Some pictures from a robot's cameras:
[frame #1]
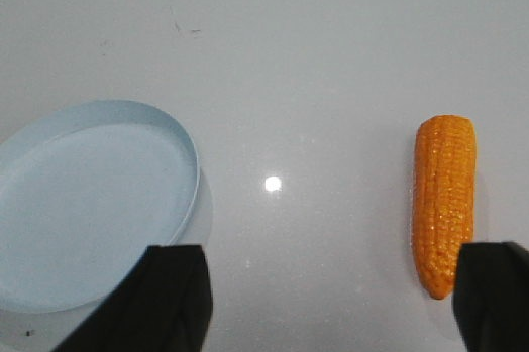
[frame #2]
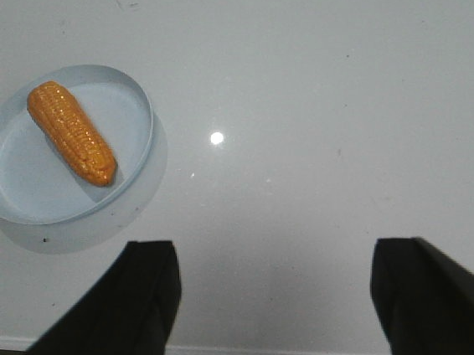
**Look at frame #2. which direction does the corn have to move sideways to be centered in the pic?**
Right

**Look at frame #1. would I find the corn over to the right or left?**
Right

